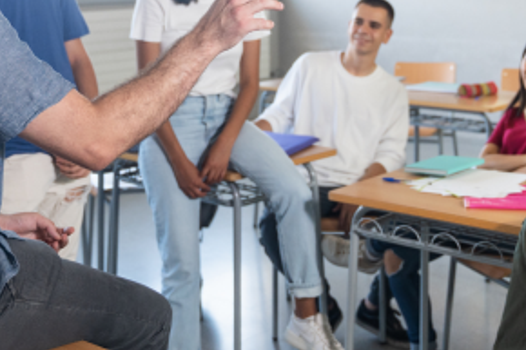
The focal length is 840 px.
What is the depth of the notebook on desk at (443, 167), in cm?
230.9
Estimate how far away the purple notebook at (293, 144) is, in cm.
271.5
